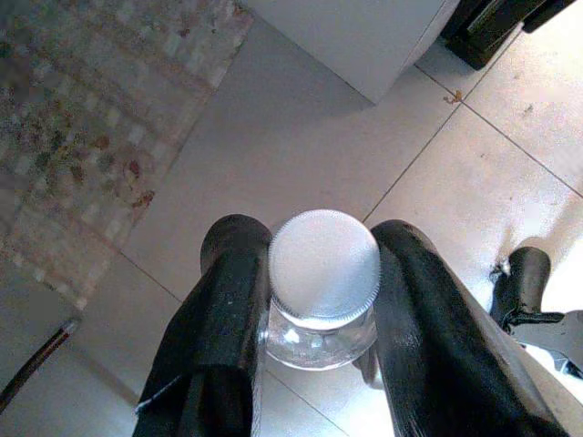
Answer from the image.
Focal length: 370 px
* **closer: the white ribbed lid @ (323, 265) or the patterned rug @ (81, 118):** the white ribbed lid
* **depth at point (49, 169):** 0.727 m
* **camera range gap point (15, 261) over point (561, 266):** 0.107 m
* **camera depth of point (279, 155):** 0.674 m
